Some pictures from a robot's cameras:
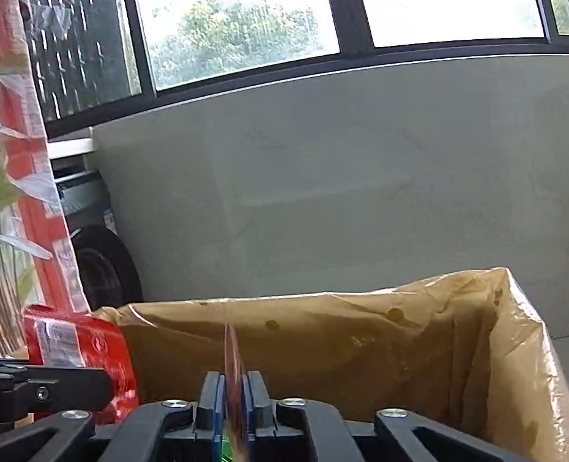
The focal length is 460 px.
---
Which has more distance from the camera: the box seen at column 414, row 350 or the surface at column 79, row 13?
The surface at column 79, row 13, it's more distant.
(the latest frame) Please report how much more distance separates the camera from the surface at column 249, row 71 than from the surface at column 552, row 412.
My estimate is 132 centimetres.
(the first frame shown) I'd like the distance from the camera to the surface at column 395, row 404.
It's about 28 centimetres away.
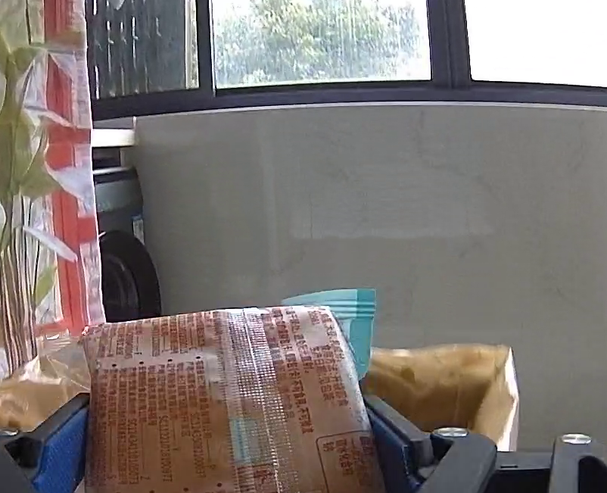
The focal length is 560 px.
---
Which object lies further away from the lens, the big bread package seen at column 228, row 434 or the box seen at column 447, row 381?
Probably the box.
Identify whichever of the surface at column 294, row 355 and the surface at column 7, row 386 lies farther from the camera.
It's the surface at column 7, row 386.
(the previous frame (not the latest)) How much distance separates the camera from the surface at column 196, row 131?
I'd say 139 centimetres.
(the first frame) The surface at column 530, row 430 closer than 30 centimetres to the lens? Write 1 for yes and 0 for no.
1
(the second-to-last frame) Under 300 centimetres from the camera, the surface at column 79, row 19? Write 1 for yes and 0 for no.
1
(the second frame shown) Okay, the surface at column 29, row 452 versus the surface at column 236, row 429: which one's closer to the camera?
The surface at column 29, row 452.
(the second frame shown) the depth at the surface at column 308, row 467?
11 centimetres.
